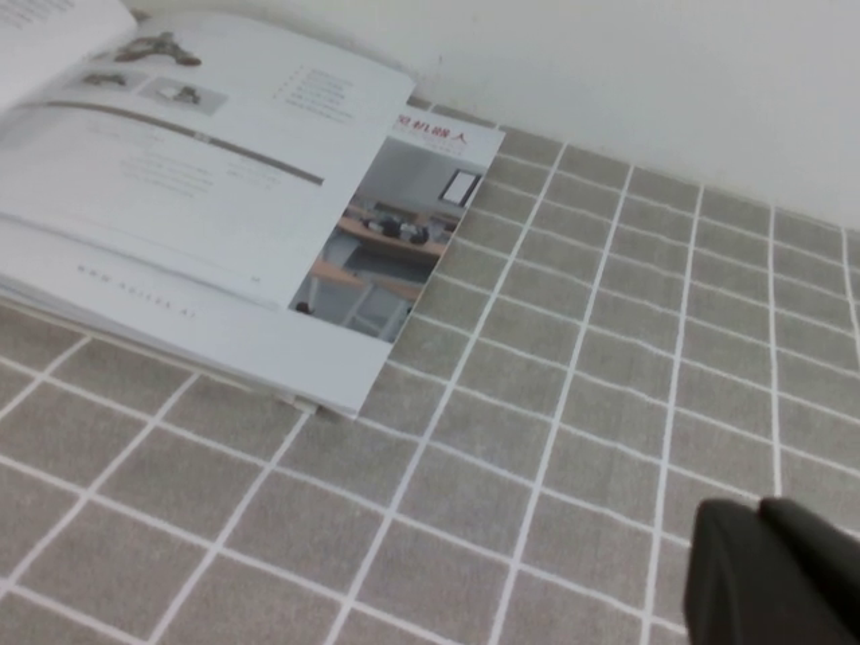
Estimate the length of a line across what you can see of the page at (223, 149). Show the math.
Actual span ≈ 18.2 cm
Endpoints: (51, 90), (351, 194)
Apparent span = √((351 − 51)² + (194 − 90)²) = 318 px
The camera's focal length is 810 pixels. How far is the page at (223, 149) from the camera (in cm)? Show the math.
Depth = focal length × actual span / apparent span = 810 × 18.2 / 318 = 46.4 cm
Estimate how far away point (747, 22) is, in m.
0.485
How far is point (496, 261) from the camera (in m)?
0.449
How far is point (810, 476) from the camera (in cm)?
36.7
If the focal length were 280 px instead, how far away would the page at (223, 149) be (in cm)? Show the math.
Depth = focal length × actual span / apparent span = 280 × 18.2 / 318 = 16.0 cm
